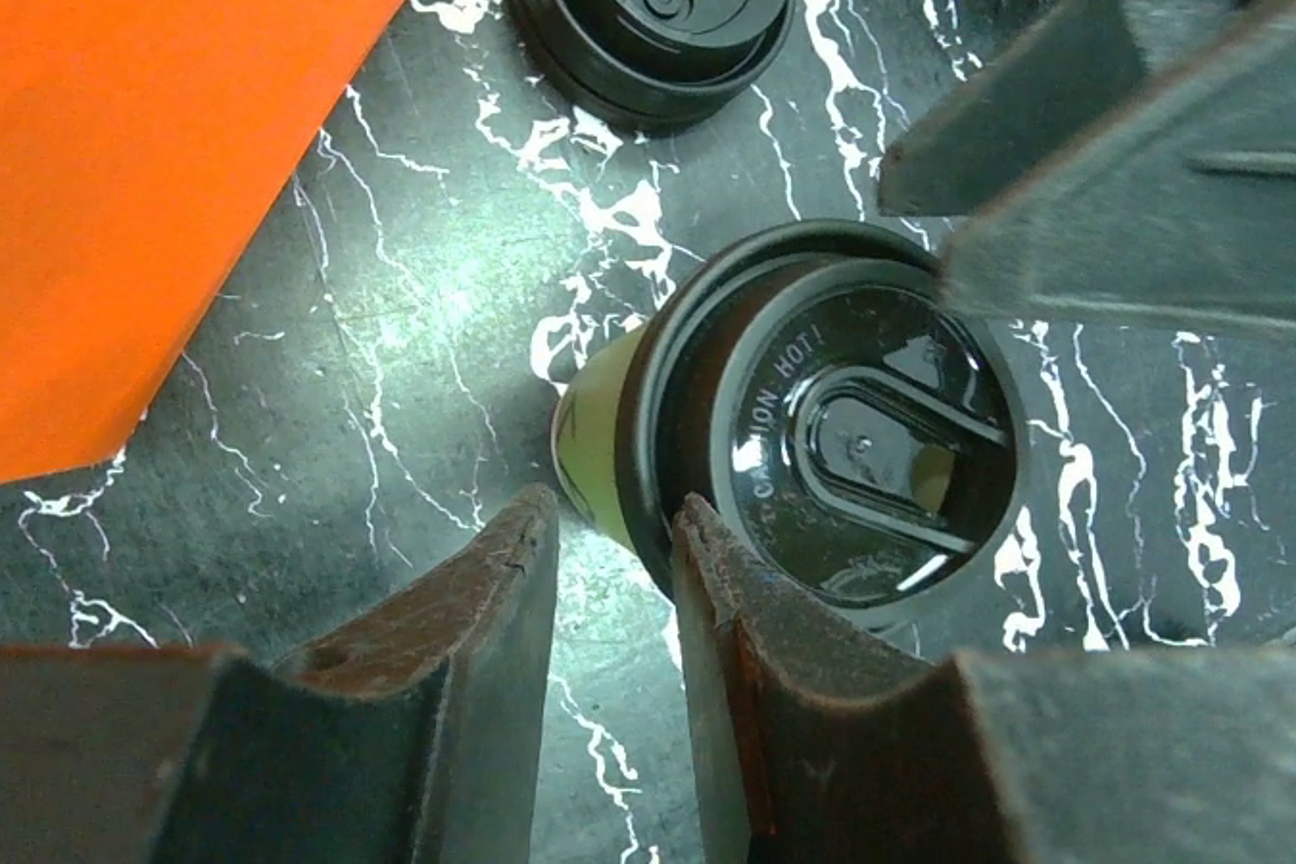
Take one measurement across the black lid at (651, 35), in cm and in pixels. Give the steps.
True span ~ 8.4 cm
Edges: (521, 35), (784, 35)
Span in the image = 784 - 521 = 263 px
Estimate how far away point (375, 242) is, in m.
0.247
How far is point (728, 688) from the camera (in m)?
0.076
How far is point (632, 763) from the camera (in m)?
0.269
